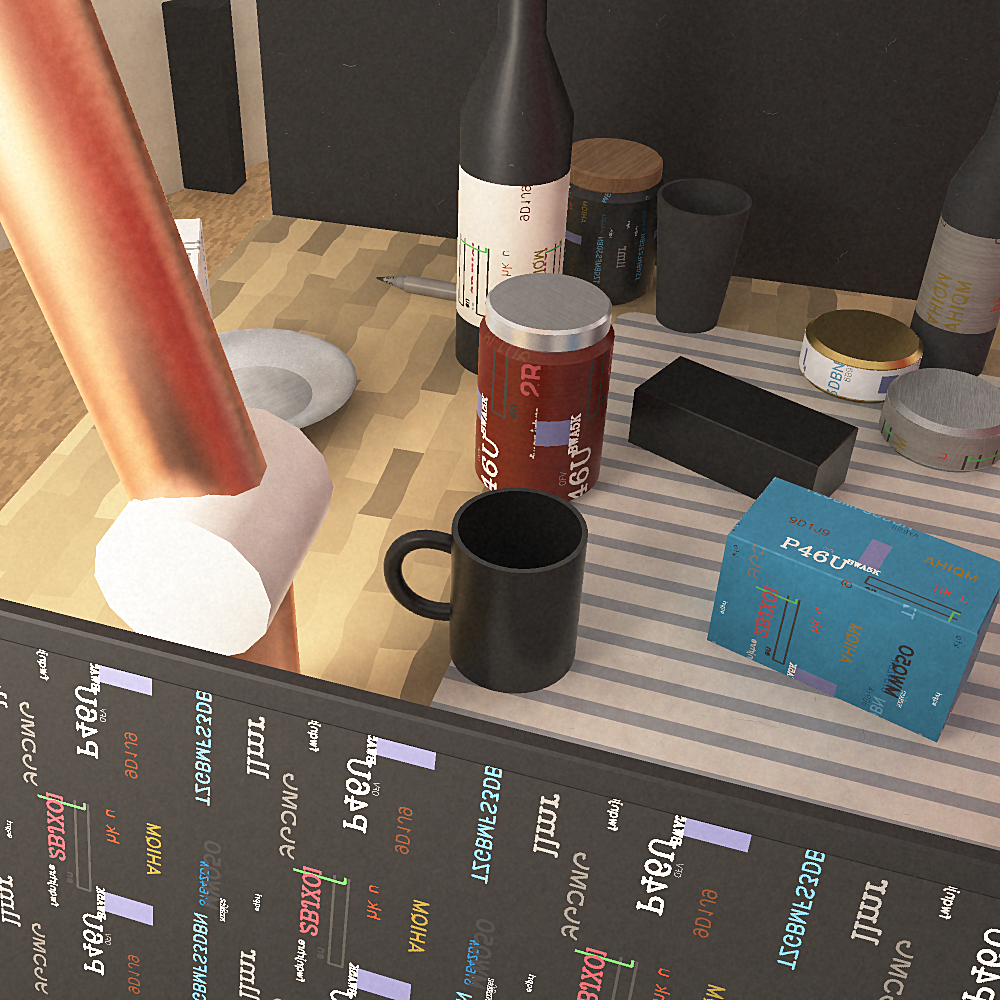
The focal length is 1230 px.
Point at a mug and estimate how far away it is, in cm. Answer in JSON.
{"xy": [499, 604], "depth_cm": 61.0}
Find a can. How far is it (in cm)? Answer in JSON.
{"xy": [858, 354], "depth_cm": 87.5}
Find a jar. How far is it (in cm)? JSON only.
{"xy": [543, 384], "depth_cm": 71.4}
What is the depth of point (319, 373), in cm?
87.9
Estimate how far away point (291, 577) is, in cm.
49.3
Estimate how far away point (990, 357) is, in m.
0.95
